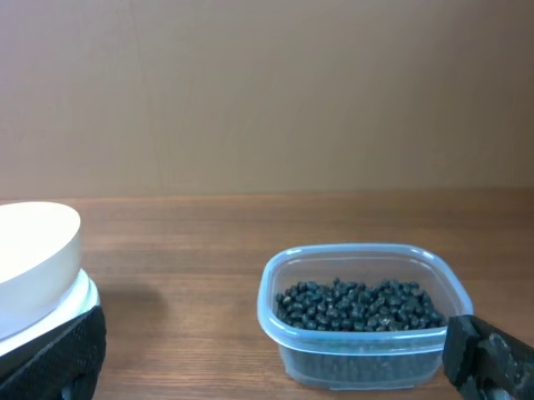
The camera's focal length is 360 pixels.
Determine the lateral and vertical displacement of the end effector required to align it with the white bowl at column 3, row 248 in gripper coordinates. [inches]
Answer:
left 11.7 inches, down 5.3 inches
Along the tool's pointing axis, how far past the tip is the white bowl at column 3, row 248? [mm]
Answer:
251 millimetres
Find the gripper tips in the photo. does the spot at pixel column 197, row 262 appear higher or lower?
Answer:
higher
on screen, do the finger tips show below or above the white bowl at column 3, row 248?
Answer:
below
